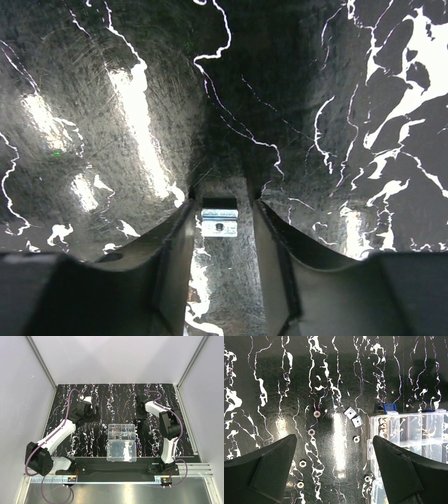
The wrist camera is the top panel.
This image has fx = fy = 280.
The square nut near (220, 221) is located 0.9 cm from the end effector's fingertips.
